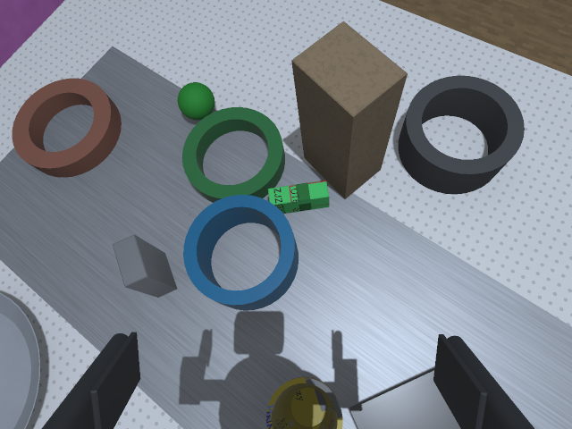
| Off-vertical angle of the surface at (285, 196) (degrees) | 90° |
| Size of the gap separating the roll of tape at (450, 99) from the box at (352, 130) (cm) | 2 centimetres |
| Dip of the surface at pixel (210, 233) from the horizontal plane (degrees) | 90° |
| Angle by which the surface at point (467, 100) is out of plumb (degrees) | 0° |
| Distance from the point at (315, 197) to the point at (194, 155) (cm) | 14 centimetres |
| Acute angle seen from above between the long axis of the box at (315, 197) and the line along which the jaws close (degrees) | 7° |
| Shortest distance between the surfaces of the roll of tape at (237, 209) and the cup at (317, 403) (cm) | 7 centimetres |
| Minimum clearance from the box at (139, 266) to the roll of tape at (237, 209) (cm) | 3 centimetres |
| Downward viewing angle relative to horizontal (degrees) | 70° |
